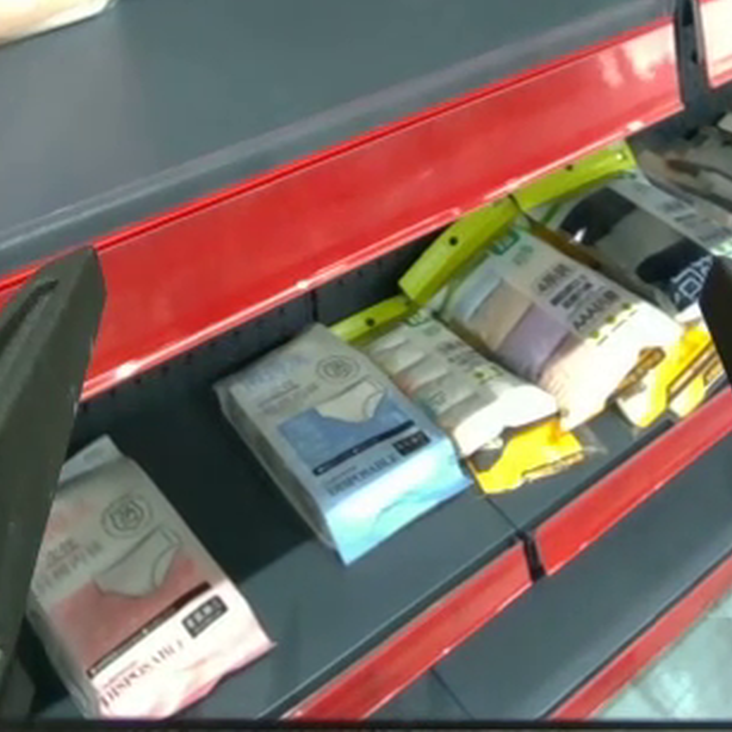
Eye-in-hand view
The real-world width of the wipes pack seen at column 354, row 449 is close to 12.7 centimetres.
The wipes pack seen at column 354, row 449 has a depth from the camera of 62.8 centimetres.
